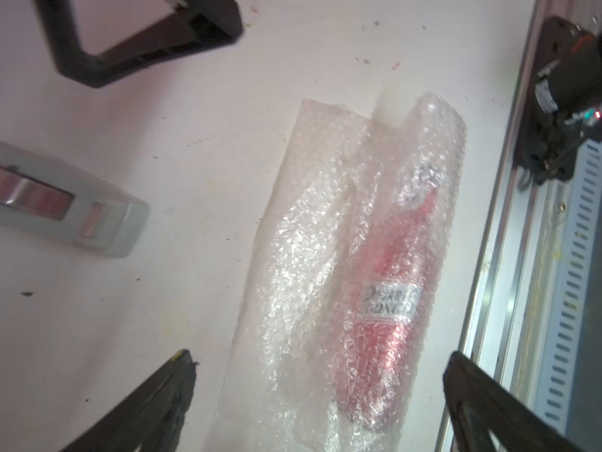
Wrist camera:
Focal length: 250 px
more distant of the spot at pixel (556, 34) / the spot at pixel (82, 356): The spot at pixel (556, 34)
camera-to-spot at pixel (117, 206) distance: 20.9 cm
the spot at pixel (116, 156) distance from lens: 24.6 cm
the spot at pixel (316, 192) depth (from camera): 25.7 cm
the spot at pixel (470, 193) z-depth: 27.2 cm
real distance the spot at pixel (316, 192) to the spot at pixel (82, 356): 24.5 cm
